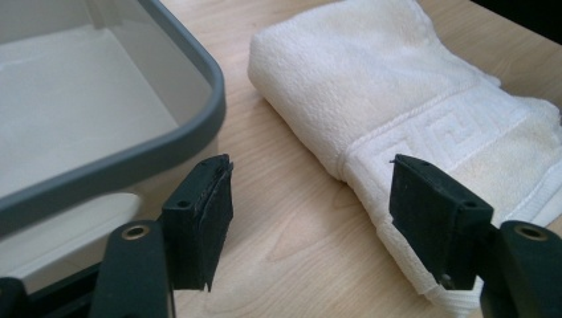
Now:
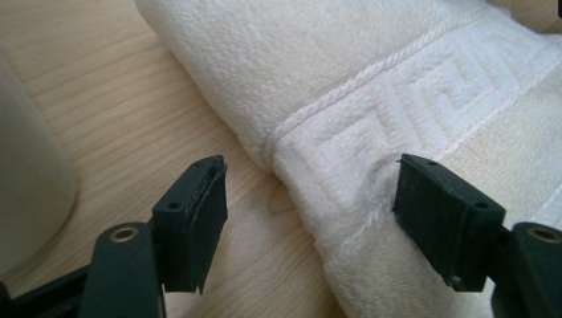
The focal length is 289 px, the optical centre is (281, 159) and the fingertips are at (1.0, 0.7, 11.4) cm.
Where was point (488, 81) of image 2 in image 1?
[477, 127]
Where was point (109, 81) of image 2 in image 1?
[227, 119]
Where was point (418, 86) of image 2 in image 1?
[431, 128]
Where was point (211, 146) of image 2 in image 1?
[294, 164]
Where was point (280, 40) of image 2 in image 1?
[348, 99]
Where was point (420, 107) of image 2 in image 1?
[433, 140]
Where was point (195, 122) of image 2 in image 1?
[282, 148]
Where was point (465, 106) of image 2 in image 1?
[463, 142]
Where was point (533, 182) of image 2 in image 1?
[507, 190]
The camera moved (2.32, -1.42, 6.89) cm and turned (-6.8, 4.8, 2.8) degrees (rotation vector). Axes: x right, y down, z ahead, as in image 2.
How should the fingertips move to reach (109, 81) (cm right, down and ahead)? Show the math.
Same point in image 1: (227, 119)
Lens distortion: small
Without the rotation = (227, 119) rotated by (6.8, -4.8, -2.8) degrees = (197, 86)
Shift in x = 197 - 109 = 88 px
Pixels from centre = 197 - 281 = -84 px
Depth = (focal length × move right - pixels from centre × move ahead) / shift = (289 × 2.32 - (-84) × 6.89) / 88 = (670.48 - (-578.76)) / 88 = 1249.24 / 88 = 14.2 cm
Right of the camera = (x - centre x) × depth / focal length = (109 - 281) × 14.2 / 289 = -8.5 cm
Down from the camera = (y - centre y) × depth / focal length = (81 - 159) × 14.2 / 289 = -3.8 cm
Offset = (right, down, depth) - fingertips = (-8.5, -3.8, 14.2) - (1.0, 0.7, 11.4) = (-9.5, -4.5, 2.8) cm
Between the fingers? no
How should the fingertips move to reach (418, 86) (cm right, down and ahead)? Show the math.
Same point in image 1: (431, 128)
Lens distortion: small, but the shift is too small to rely on once the turn is undone
Depth by eye ≈ 11.2 cm
Right of the camera = (x - centre x) × depth / focal length = (418 - 281) × 11.2 / 289 = 5.3 cm
Down from the camera = (y - centre y) × depth / focal length = (86 - 159) × 11.2 / 289 = -2.8 cm
Offset = (right, down, depth) - fingertips = (5.3, -2.8, 11.2) - (1.0, 0.7, 11.4) = (4.3, -3.5, -0.2) cm
Between the fingers? no
